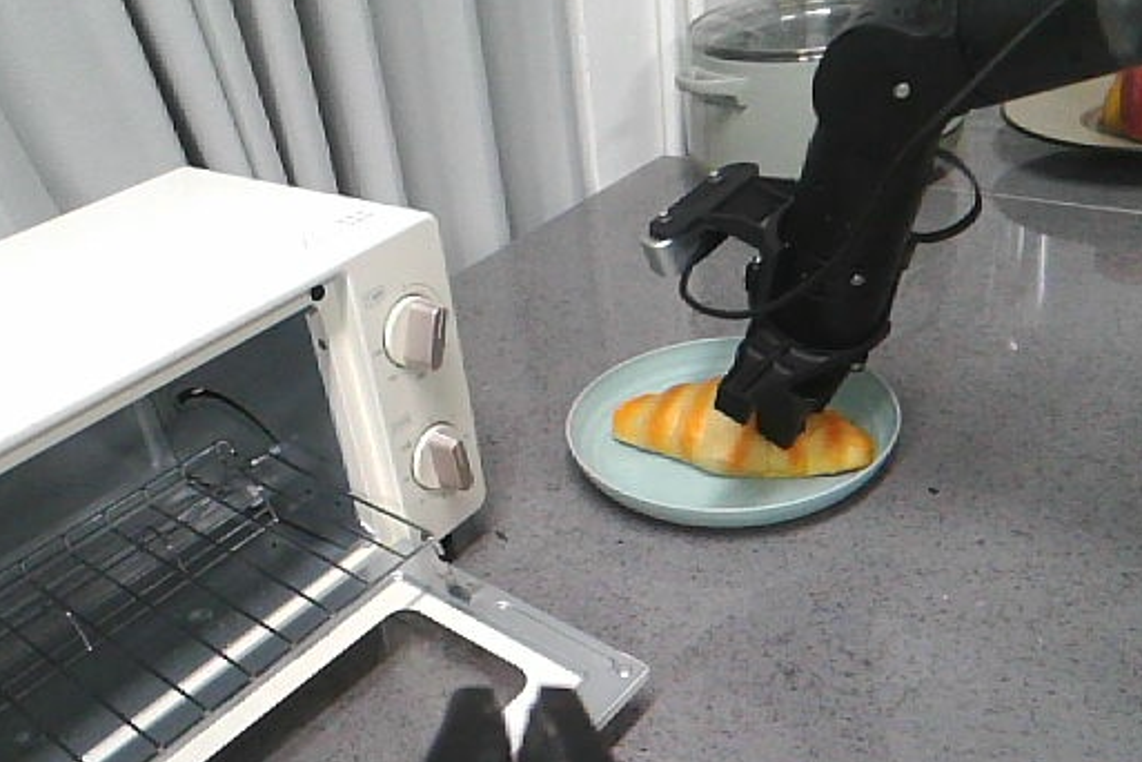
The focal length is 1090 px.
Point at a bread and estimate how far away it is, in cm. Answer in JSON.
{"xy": [677, 422], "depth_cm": 66.5}
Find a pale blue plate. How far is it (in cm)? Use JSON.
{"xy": [668, 489], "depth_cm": 64.9}
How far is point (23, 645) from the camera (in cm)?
56.1
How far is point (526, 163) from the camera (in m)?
1.03
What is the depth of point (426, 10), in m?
0.88
